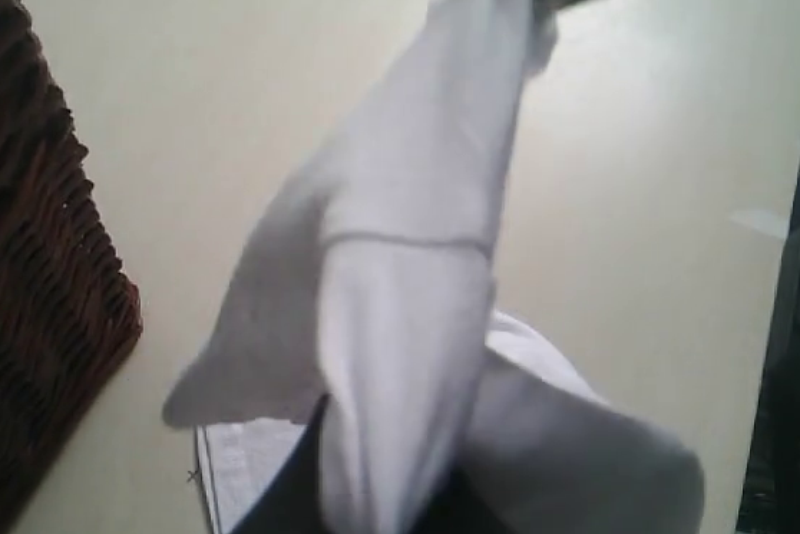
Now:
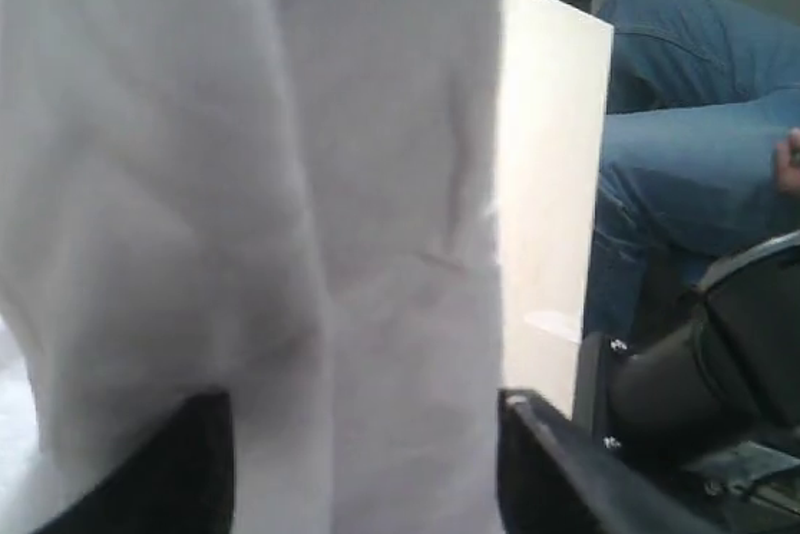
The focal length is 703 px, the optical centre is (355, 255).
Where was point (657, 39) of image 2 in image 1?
out of view
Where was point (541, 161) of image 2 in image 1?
[755, 67]
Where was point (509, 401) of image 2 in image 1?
on the gripper
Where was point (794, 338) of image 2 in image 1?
out of view
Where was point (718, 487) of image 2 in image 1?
out of view
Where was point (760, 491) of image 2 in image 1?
out of view
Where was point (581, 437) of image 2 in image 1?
on the gripper
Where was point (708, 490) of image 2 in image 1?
out of view
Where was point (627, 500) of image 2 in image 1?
on the gripper
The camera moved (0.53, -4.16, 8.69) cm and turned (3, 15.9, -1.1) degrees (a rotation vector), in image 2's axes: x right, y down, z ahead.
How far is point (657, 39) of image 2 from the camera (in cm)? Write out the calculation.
Match in image 1: out of view, so can't triangulate
Estimated depth ~ 98.5 cm
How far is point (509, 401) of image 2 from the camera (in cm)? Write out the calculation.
Match in image 1: it moves with the camera, so can't triangulate
Estimated depth ~ 11.0 cm
